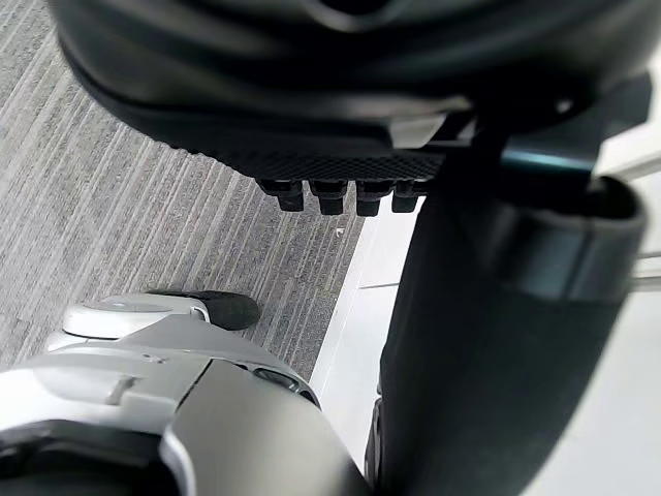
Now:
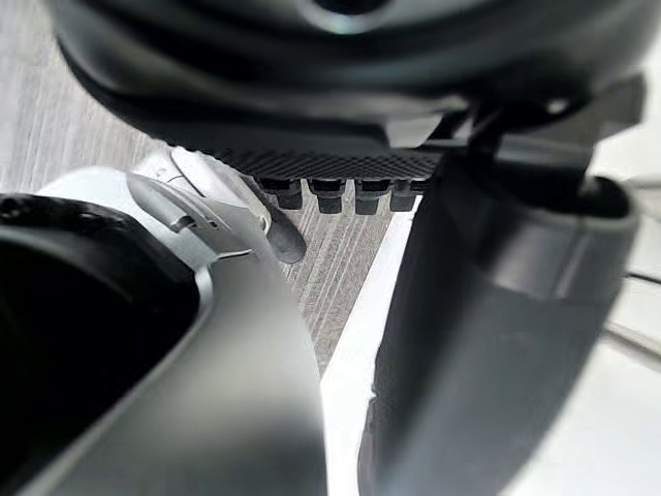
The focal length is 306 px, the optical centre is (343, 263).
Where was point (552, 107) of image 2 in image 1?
moved
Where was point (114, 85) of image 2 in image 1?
on the gripper
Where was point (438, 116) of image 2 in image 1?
on the gripper
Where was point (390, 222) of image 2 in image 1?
[338, 298]
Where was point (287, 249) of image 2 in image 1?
[234, 331]
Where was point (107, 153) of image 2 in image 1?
[27, 235]
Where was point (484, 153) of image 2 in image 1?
on the gripper
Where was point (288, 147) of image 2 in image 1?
on the gripper
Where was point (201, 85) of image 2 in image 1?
on the gripper
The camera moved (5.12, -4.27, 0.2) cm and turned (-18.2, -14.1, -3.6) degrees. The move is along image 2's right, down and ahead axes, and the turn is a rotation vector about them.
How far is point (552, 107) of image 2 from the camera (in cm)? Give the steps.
Match in image 1: it moved, so can't triangulate
Depth ≈ 4.6 cm
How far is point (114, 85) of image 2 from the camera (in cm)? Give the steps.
Match in image 1: it moves with the camera, so can't triangulate
Depth ≈ 5.1 cm
